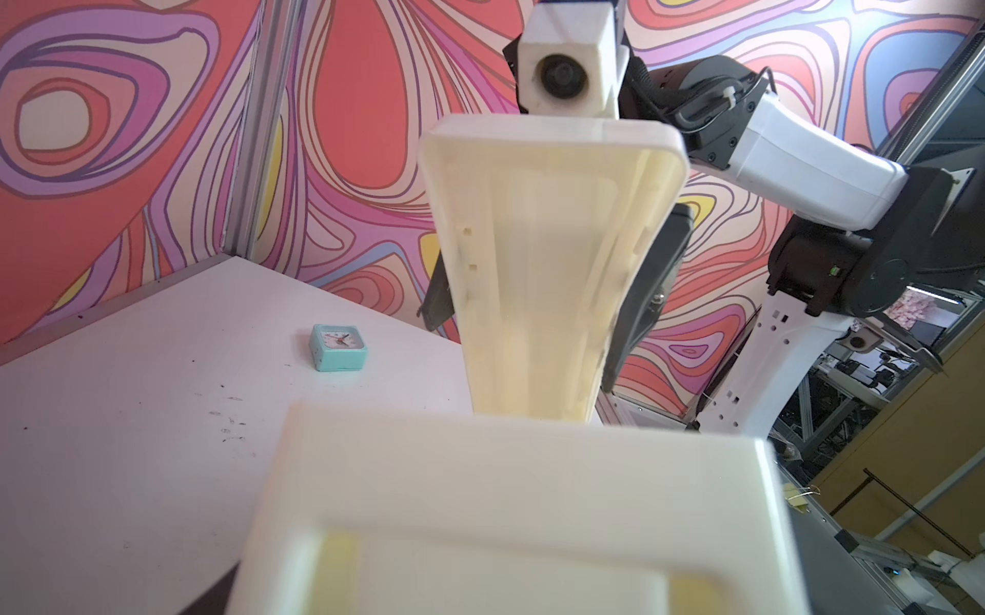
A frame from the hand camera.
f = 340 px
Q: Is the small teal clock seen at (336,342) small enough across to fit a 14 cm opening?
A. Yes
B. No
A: A
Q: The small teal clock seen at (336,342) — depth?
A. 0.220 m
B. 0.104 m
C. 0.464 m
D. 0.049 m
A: C
